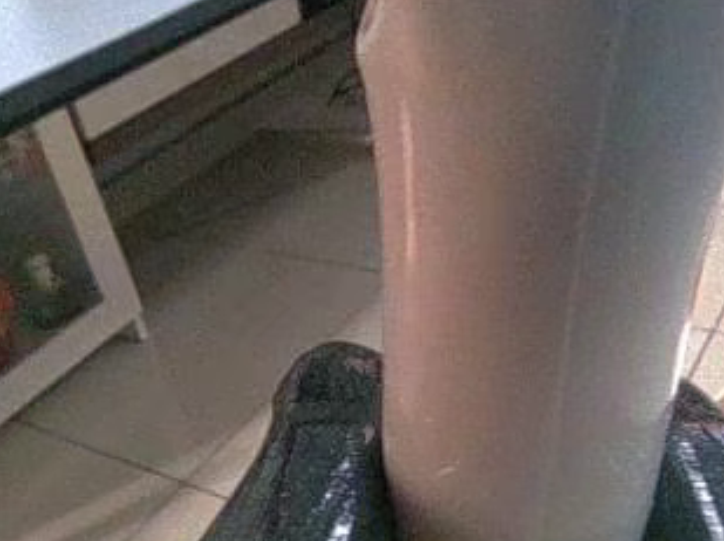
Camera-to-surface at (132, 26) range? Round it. About 57 cm.
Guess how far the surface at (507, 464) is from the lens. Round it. About 6 cm.
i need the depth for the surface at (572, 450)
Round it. About 6 cm.
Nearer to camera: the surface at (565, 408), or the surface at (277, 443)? The surface at (565, 408).
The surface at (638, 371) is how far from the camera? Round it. About 6 cm.
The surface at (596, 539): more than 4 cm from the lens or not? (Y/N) Y.
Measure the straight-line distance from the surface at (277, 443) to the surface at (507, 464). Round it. About 3 cm.
